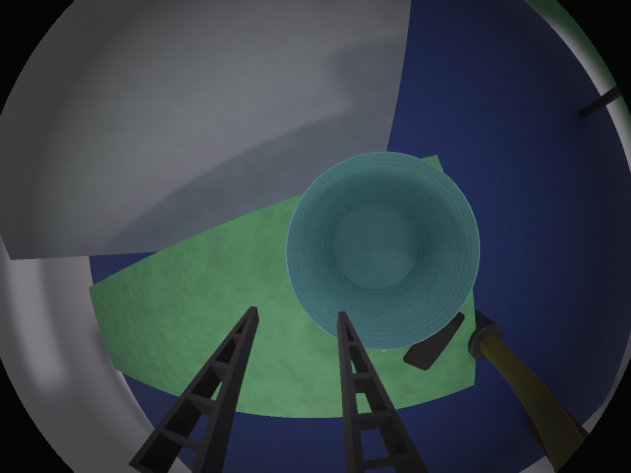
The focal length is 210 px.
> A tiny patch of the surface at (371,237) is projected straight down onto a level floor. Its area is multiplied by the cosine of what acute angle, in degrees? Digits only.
0
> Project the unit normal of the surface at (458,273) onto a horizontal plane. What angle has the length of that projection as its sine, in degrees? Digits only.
83
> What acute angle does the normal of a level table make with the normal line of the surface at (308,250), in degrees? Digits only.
82
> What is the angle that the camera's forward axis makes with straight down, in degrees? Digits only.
13
